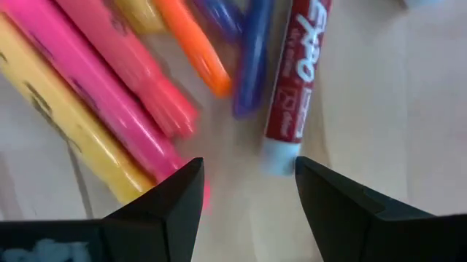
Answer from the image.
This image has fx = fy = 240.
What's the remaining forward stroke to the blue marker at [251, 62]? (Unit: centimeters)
1.6 centimeters
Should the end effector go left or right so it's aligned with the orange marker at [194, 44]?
left
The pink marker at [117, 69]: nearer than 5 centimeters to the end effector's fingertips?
no
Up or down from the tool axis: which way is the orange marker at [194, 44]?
up
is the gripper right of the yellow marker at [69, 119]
yes
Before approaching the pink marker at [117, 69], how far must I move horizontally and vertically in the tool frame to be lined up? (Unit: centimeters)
5.9 centimeters left and 4.4 centimeters up
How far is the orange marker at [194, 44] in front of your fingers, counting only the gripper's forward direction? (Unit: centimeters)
1.6 centimeters
